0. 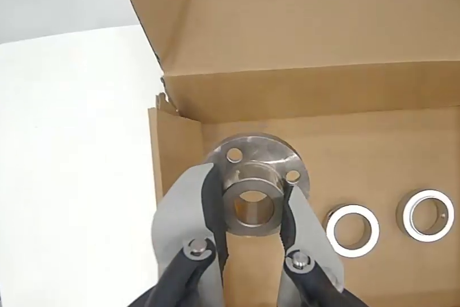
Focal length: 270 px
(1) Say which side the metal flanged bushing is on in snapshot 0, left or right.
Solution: right
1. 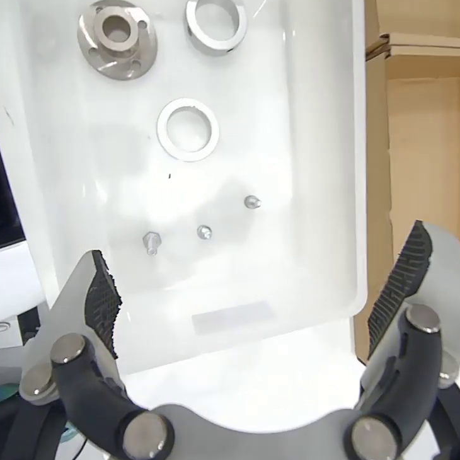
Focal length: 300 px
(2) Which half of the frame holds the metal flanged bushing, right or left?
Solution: left
